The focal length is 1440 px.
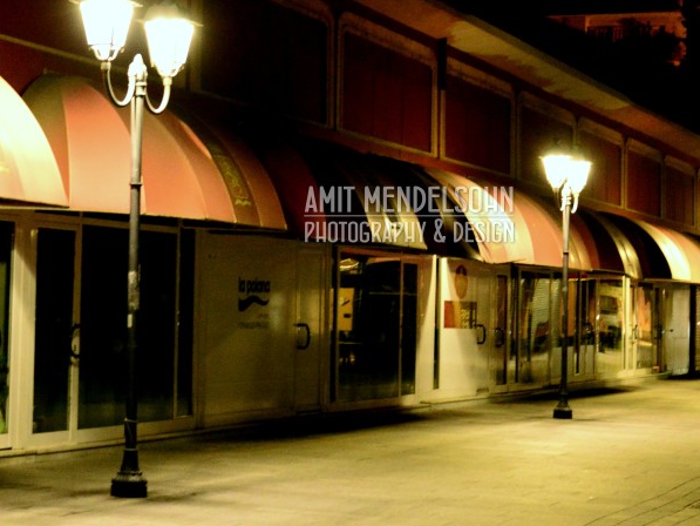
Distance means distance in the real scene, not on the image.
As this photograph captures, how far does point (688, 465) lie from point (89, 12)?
8829 mm

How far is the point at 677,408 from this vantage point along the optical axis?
88.0 ft

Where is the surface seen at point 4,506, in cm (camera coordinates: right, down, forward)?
(-300, 211, 1270)

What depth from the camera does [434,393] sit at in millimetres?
25527

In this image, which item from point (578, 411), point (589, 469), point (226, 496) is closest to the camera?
point (226, 496)

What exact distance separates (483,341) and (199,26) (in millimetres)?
12511

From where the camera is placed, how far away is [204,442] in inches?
725

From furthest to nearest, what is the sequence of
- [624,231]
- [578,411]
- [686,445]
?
[624,231]
[578,411]
[686,445]

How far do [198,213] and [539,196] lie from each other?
1615 centimetres

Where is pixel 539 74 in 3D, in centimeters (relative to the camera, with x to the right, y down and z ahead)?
(409, -405, 3073)

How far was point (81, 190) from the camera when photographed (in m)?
15.2

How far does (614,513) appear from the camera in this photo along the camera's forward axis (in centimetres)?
1320

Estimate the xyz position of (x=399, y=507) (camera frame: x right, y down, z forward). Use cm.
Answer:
(45, 223, 1320)

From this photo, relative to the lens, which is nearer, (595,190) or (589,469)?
(589,469)

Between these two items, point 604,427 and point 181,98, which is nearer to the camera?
point 181,98

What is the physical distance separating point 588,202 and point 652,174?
6635mm

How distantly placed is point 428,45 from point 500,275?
5105 millimetres

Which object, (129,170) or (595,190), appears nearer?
(129,170)

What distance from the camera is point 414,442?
19265 millimetres

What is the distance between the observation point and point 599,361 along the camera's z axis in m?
34.8

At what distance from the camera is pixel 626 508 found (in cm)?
1352

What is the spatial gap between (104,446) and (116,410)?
521mm

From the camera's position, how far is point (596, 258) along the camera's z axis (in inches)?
1182
